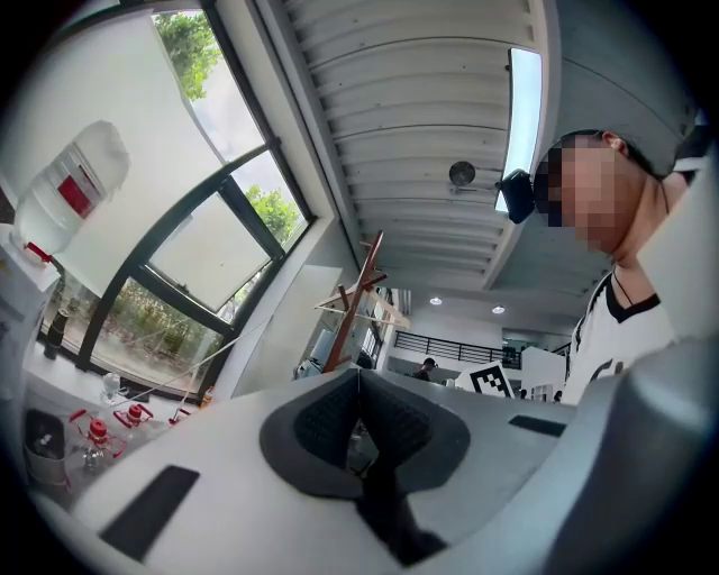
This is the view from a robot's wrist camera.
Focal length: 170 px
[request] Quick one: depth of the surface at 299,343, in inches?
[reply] 41.9 in.
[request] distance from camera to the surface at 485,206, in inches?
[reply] 56.3 in.
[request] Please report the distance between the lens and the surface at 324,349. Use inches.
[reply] 19.1 in.
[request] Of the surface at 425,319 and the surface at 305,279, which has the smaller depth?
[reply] The surface at 305,279.
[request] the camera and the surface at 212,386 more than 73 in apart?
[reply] No.
